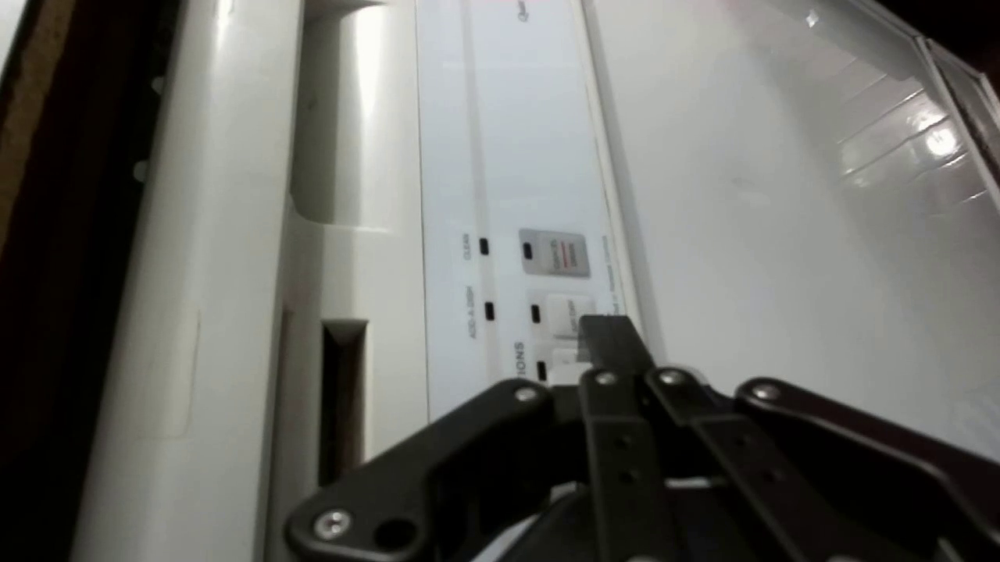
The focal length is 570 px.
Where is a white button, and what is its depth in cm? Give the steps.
Position in the image: (567, 307)
Edges: (570, 295), (570, 338)
Span in the image = 338 - 295 = 43 px
Actual span ≈ 1.4 cm
Depth = focal length * actual span / span in the image = 570 * 1.4 / 43 = 18.6 cm
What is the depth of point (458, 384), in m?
0.160
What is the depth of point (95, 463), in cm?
11.4
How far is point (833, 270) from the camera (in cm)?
30.6
